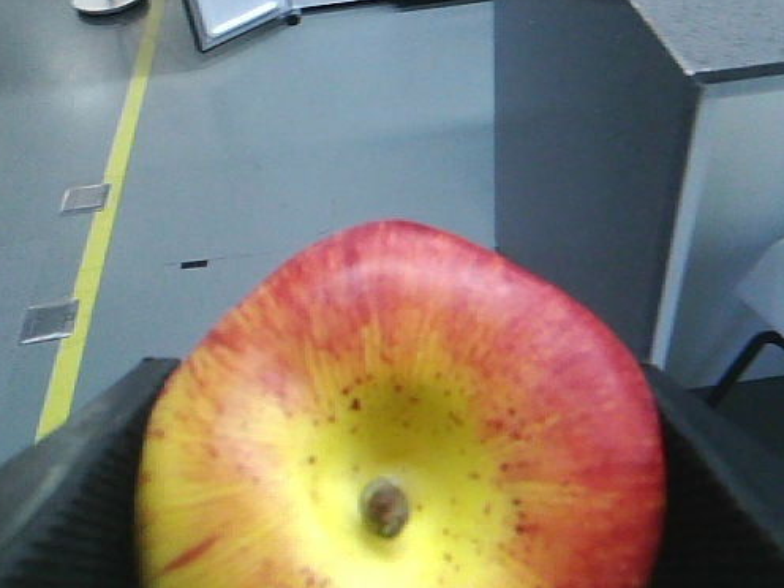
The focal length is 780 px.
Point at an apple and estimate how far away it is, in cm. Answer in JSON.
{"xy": [410, 437], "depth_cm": 9.4}
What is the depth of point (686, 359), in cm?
114.4
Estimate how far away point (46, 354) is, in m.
1.730
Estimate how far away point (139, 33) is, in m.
2.888
